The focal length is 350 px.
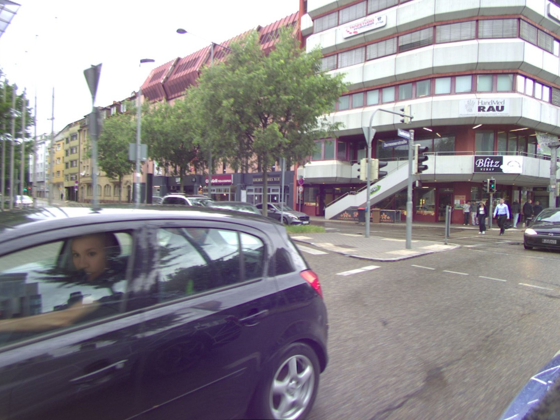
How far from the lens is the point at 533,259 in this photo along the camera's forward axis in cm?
937

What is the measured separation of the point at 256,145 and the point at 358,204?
1501 cm

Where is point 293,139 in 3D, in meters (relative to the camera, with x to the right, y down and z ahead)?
(0.63, -3.13, 16.07)

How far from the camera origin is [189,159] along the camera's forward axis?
21876 millimetres

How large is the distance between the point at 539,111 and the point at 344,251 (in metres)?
22.3

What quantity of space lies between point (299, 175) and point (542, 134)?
17.9 m

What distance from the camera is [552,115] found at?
25.1 meters

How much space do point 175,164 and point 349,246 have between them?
1558 cm

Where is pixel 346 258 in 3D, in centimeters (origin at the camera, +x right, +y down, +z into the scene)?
(174, 122, 924)

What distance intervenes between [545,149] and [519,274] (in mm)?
23063

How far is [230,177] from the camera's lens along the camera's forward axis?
39.5 meters

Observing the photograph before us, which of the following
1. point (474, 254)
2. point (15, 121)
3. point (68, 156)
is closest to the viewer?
point (474, 254)

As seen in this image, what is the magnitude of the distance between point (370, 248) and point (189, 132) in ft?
41.0

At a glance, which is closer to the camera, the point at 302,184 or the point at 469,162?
the point at 469,162

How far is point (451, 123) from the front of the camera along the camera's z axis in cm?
2436

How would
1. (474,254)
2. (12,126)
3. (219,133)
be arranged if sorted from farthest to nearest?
(12,126) > (219,133) > (474,254)

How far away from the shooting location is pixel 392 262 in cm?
869

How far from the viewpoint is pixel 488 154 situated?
23.1 meters

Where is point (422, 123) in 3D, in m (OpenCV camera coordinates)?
(10.00, -5.90, 24.97)

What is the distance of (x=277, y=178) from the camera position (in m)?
35.8

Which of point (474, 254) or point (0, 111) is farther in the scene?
point (0, 111)

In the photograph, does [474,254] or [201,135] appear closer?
[474,254]

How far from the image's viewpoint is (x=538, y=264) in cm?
872
